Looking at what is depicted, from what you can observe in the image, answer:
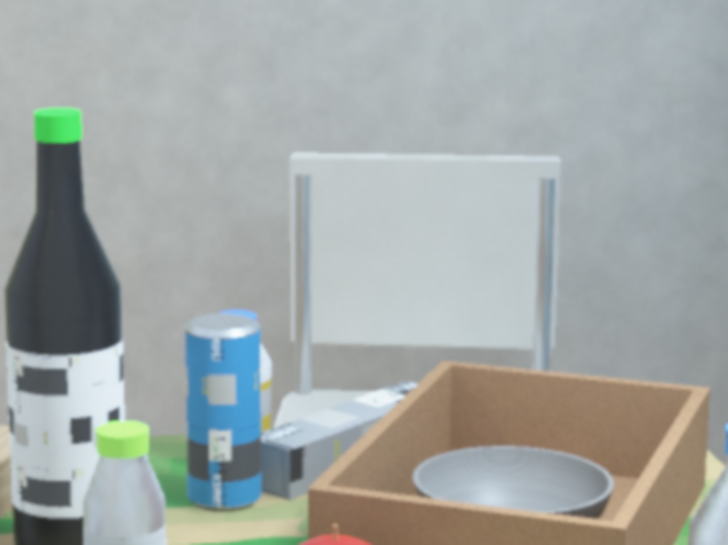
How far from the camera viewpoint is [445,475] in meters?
1.441

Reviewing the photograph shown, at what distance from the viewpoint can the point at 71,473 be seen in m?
1.335

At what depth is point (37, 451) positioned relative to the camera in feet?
4.376

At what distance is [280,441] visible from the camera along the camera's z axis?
4.915 feet

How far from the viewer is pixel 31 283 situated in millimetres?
1312

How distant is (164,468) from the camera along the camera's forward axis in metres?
1.557

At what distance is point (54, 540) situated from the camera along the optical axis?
1.346 meters

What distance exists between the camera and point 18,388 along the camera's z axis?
1333 mm

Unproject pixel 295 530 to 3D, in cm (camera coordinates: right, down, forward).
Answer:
(-4.7, 17.9, 143.5)

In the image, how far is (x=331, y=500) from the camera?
1.297 metres
